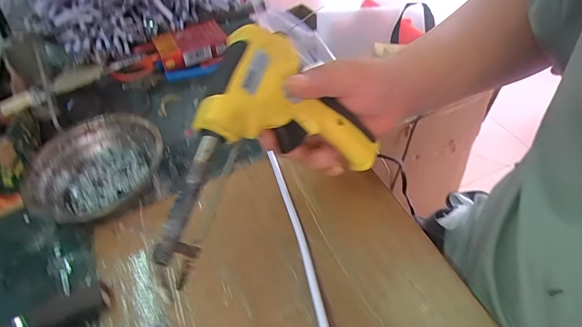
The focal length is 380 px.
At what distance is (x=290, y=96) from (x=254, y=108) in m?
0.033

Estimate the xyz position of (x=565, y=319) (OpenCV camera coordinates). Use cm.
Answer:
(16.1, 9.1, 22.3)

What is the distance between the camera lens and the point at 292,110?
276mm

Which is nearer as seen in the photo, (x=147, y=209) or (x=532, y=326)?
(x=532, y=326)

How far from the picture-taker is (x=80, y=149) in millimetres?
396

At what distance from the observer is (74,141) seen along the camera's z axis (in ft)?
1.307

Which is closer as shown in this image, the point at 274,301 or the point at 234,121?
the point at 234,121

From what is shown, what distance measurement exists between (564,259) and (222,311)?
233 mm

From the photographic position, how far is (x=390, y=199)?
0.339 metres

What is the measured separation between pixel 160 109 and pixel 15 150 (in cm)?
15.0

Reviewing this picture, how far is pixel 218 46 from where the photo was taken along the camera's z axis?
1.611 feet

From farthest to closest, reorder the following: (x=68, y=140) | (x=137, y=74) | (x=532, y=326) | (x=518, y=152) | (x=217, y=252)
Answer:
(x=518, y=152) > (x=137, y=74) > (x=68, y=140) > (x=217, y=252) > (x=532, y=326)

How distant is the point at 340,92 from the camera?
0.941 ft

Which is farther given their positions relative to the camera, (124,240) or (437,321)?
(124,240)

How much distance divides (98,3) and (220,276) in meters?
0.403

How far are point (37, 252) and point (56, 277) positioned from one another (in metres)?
0.036

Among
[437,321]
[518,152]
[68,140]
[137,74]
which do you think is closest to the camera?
[437,321]

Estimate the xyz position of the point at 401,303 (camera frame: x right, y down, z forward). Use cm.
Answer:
(8.0, 10.2, 27.7)

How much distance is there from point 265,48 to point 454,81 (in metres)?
0.194

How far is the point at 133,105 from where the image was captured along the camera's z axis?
0.472 meters

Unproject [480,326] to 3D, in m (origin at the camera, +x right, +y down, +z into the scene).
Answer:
(0.129, 0.112, 0.260)

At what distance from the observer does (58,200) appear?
0.369 m

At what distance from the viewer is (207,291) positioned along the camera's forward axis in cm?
30.1
